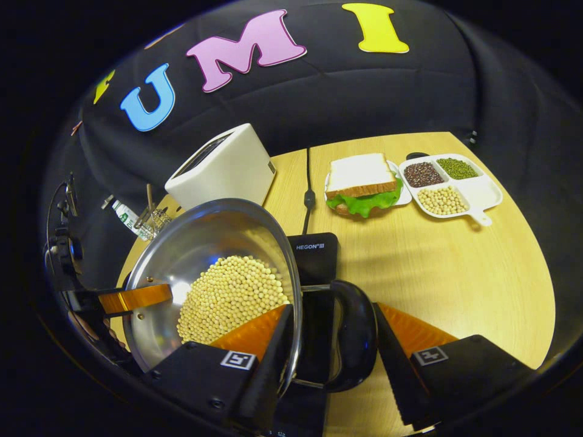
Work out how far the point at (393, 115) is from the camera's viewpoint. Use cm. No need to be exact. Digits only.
48
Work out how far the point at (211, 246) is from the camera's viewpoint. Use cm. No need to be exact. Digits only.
25
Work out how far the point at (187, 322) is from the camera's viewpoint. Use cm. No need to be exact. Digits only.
20
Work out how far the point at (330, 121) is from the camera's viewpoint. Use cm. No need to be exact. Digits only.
54
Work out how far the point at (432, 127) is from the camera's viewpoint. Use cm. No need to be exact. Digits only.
48
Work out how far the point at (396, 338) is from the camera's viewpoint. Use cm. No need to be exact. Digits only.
7
